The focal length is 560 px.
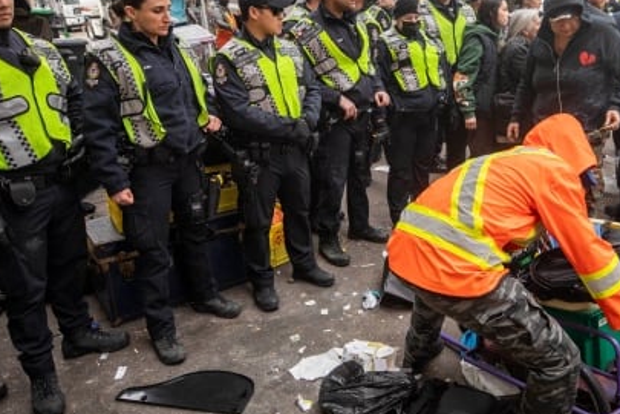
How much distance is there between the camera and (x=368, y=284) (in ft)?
15.1

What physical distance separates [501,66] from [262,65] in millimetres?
2708

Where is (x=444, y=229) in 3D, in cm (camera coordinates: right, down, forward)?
(59, 10, 237)

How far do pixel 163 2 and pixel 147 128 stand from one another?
2.61ft

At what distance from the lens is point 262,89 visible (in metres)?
4.03

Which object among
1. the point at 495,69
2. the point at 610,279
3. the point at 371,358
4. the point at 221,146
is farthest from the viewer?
the point at 495,69

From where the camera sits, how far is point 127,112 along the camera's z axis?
3.60 meters

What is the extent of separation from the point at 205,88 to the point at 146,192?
88 cm

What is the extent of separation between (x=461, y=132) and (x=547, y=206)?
3.82 m

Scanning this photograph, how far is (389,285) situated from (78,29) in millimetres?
23423

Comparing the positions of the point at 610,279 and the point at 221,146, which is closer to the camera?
the point at 610,279

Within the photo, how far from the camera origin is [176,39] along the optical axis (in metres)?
4.01

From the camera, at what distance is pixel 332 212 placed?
5069 mm

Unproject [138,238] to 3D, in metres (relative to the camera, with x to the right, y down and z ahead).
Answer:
(-1.06, 0.19, 3.79)

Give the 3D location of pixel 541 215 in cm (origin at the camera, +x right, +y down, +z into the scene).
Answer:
(98, 4, 225)

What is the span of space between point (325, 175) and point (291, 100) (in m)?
0.94

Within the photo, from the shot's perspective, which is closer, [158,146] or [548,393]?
[548,393]

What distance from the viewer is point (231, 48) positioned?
4088 millimetres

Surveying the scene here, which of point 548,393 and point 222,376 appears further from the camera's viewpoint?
point 222,376

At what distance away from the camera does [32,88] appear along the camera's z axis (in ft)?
10.6

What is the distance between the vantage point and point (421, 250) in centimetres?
244

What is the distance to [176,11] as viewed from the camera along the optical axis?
59.8ft

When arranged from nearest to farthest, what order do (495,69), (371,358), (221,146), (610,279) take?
(610,279)
(371,358)
(221,146)
(495,69)
